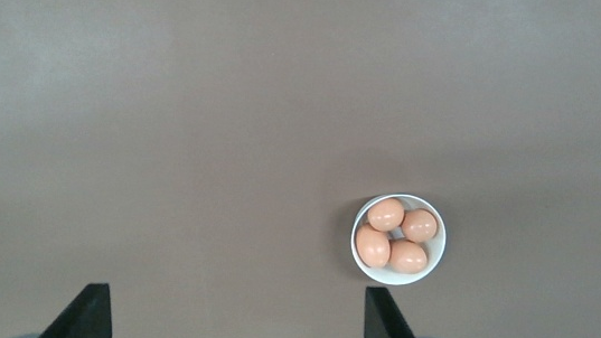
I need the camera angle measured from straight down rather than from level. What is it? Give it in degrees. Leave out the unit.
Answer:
12
